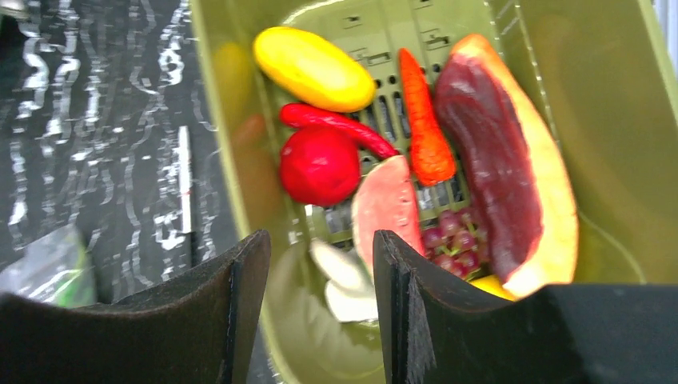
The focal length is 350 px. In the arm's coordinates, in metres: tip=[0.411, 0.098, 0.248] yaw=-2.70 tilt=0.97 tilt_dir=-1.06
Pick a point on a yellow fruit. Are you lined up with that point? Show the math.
Yellow fruit: at (305, 63)
Going straight down, the gripper lands at: (348, 229)
Error right in the image ≈ -0.034 m
Error up in the image ≈ 0.149 m
Image right, in the arm's axes = (cos(yaw), sin(yaw)) = (cos(-2.70), sin(-2.70)) = (-0.904, -0.427)
Image up, in the arm's axes = (-sin(yaw), cos(yaw)) = (0.427, -0.904)
Move = error right * image right + error up * image up = -0.034 * (-0.904, -0.427) + 0.149 * (0.427, -0.904) = (0.094, -0.120) m
New position = tip + move = (0.411, 0.098) + (0.094, -0.120) = (0.505, -0.022) m
Distance to move = sqrt(0.094^2 + (-0.120)^2) = 0.152 m
Lined up (within 0.02 m)? 0.152 >= 0.02, so no
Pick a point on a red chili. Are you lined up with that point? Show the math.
Red chili: at (300, 115)
Going straight down, the gripper lands at: (348, 229)
Error right in the image ≈ -0.044 m
Error up in the image ≈ 0.110 m
Image right, in the arm's axes = (cos(yaw), sin(yaw)) = (cos(-2.70), sin(-2.70)) = (-0.904, -0.427)
Image up, in the arm's axes = (-sin(yaw), cos(yaw)) = (0.427, -0.904)
Move = error right * image right + error up * image up = -0.044 * (-0.904, -0.427) + 0.110 * (0.427, -0.904) = (0.087, -0.081) m
New position = tip + move = (0.411, 0.098) + (0.087, -0.081) = (0.498, 0.017) m
Distance to move = sqrt(0.087^2 + (-0.081)^2) = 0.119 m
Lined up (within 0.02 m)? 0.119 >= 0.02, so no
